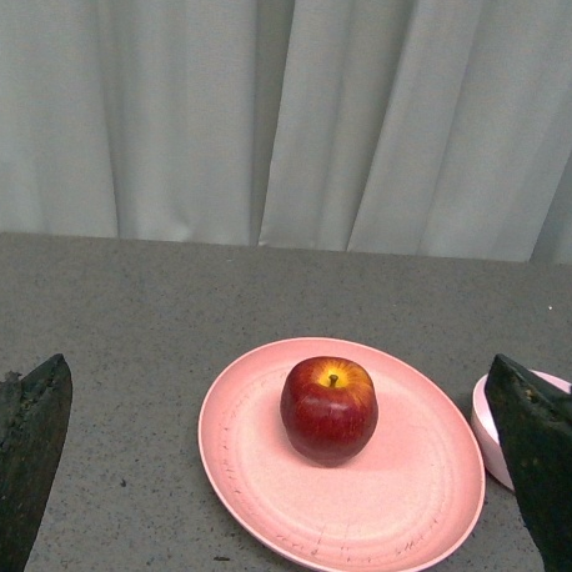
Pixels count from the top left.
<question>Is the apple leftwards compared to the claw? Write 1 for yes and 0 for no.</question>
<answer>0</answer>
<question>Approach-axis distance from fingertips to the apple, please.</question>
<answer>I'd say 7.5 inches.</answer>
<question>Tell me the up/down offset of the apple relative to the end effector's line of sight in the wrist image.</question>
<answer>Just 7.7 inches down.</answer>
